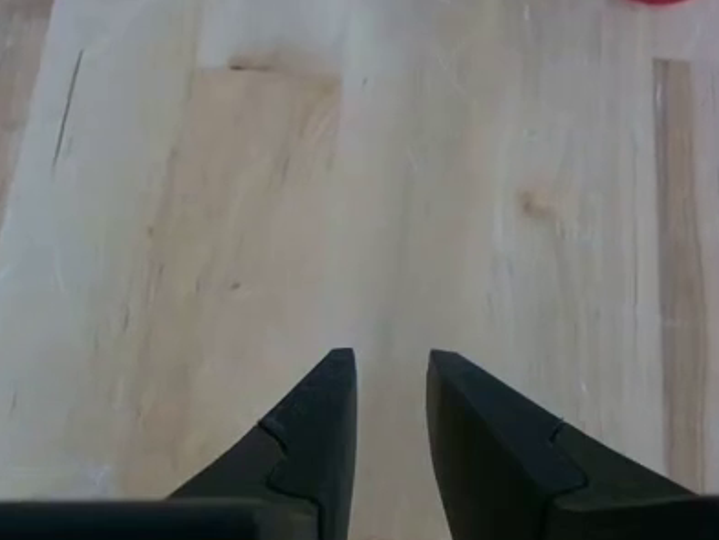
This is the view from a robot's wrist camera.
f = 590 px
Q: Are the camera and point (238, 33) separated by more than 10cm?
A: yep
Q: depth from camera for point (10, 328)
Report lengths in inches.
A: about 6.1in
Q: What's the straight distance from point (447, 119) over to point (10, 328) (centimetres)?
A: about 13.0cm
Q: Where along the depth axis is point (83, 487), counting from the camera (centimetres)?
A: about 14.4cm
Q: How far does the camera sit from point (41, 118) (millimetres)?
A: about 168mm
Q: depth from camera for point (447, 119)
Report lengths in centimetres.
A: about 16.7cm
